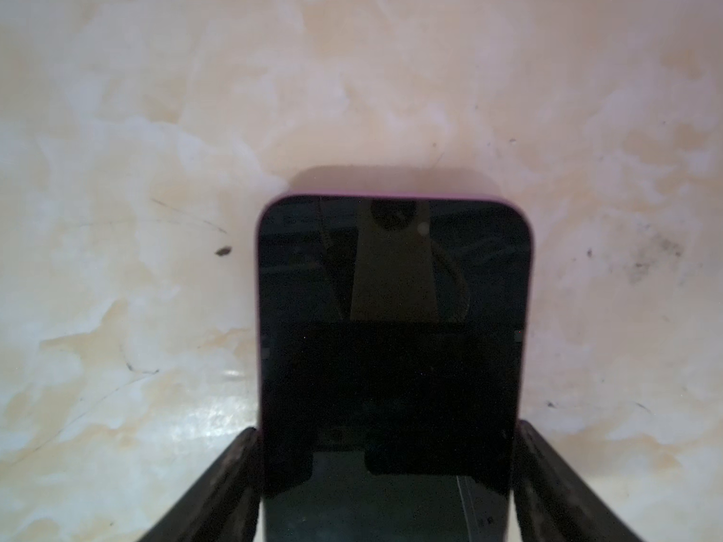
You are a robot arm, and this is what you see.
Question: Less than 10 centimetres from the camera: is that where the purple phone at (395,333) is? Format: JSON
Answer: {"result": true}

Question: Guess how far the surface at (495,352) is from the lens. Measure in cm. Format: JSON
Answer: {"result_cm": 8.3}

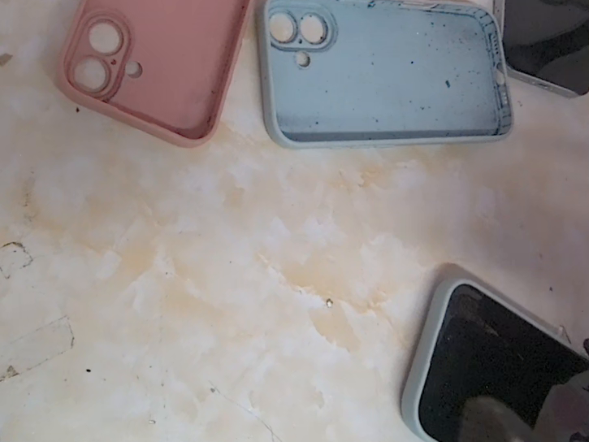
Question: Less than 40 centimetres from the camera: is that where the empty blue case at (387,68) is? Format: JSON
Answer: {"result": true}

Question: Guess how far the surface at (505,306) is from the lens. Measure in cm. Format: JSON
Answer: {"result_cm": 30.2}

